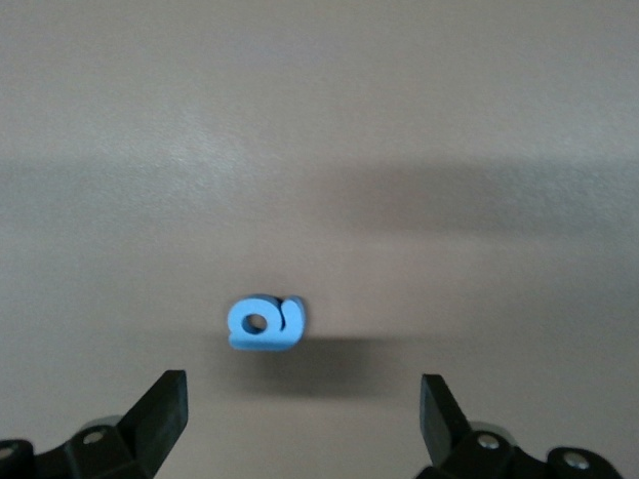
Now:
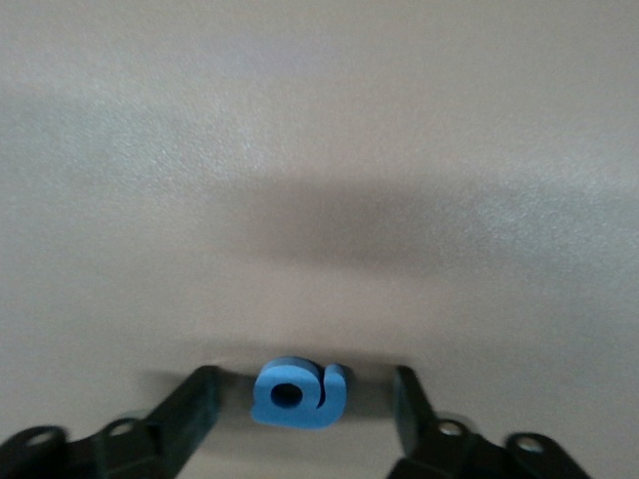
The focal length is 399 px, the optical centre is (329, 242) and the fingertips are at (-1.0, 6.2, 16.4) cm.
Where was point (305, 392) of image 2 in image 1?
[268, 320]
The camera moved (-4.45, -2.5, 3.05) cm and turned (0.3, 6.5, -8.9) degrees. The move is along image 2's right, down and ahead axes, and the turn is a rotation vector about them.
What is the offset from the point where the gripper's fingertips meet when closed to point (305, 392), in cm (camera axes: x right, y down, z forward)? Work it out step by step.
Match in image 1: (268, 320)
Lens distortion: small
With the camera's turn undone = (268, 320) rotated by (-0.3, -6.5, 8.9) degrees = (209, 310)
Disparity in x = 209 - 305 = -96 px
Pixels from centre = 209 - 329 = -120 px
Depth = (focal length * move right - pixels from centre * move ahead) / disparity = (399 * (-4.45) - (-120) * 3.05) / (-96) = (-1775.55 - (-366)) / (-96) = -1409.55 / (-96) = 14.7 cm
Right of the camera = (x - centre x) * depth / focal length = (305 - 329) * 14.7 / 399 = -0.9 cm
Down from the camera = (y - centre y) * depth / focal length = (392 - 242) * 14.7 / 399 = 5.5 cm
Offset = (right, down, depth) - fingertips = (-0.9, 5.5, 14.7) - (-1.0, 6.2, 16.4) = (0.1, -0.7, -1.7) cm
Is that point where the fingertips would close? yes
